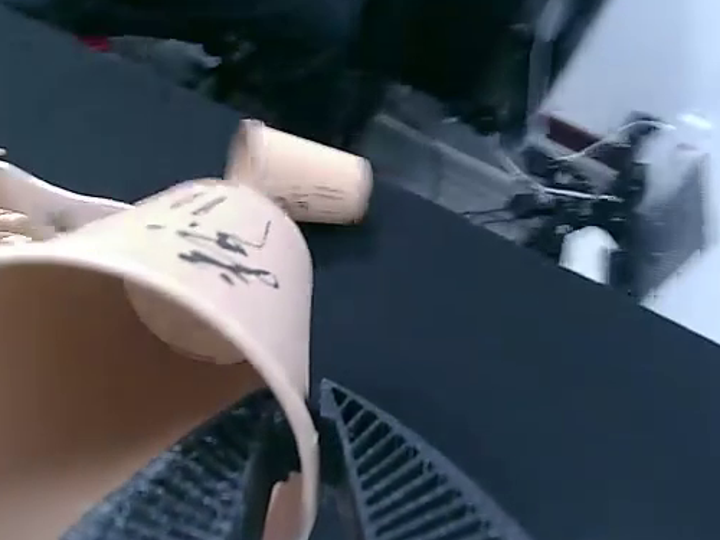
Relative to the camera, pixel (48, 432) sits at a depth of 16 centimeters.
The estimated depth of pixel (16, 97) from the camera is 51 centimeters.
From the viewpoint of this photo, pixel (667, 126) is 139 centimeters away.
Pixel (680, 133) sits 134 centimeters from the camera.
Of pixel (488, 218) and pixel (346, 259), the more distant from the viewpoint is pixel (488, 218).
